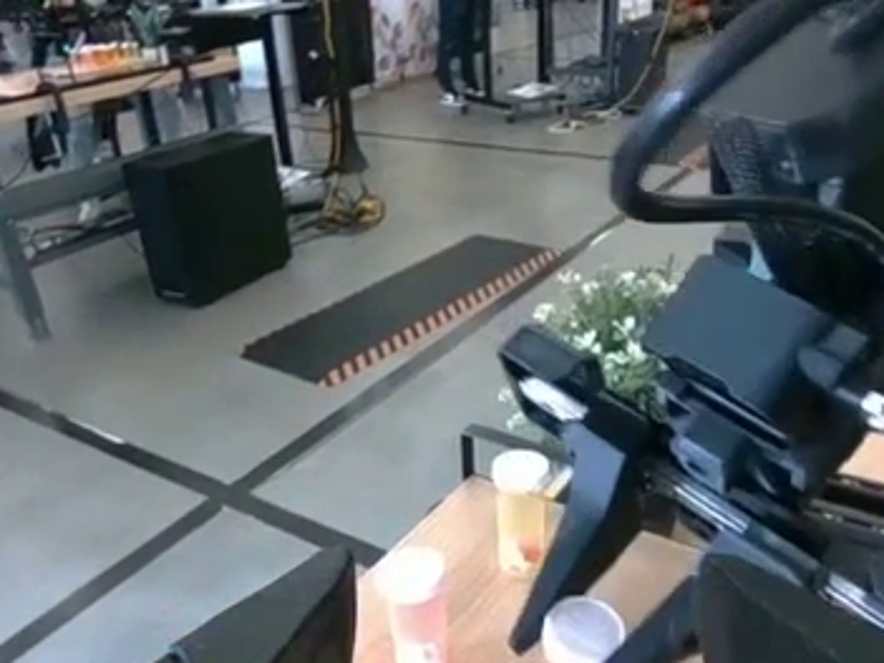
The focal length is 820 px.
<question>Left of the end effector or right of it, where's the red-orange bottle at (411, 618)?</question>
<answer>Easy: left.</answer>
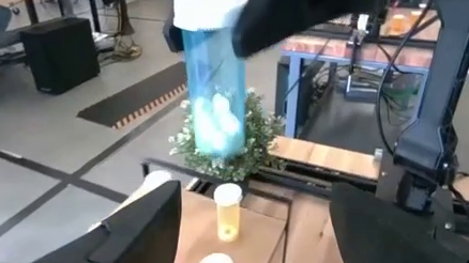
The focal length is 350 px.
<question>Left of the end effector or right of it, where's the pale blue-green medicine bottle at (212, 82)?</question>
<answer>Easy: left.</answer>
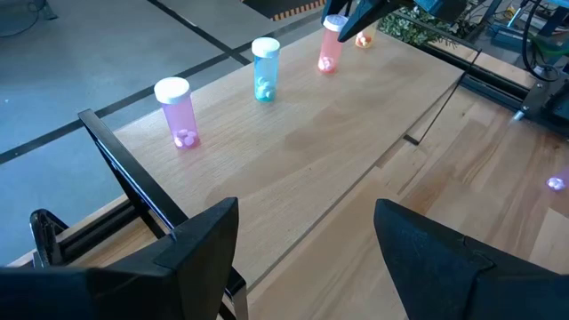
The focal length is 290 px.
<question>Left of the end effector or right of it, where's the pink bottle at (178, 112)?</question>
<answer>Easy: left.</answer>
